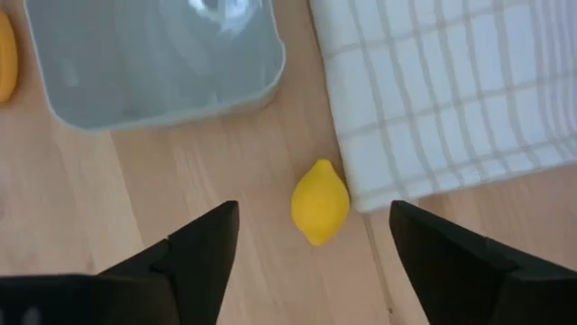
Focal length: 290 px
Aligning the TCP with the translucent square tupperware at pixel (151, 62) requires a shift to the left.
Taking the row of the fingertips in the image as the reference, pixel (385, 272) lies below it.
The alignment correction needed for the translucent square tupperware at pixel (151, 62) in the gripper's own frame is 12 cm left and 5 cm up.
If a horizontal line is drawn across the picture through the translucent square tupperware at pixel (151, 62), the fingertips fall below it.
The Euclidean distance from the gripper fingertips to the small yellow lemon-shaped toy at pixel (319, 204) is 10 cm.
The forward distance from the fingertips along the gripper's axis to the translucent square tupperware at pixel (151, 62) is 15 cm.
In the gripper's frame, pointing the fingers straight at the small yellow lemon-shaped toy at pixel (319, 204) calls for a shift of 1 cm right and 4 cm down.
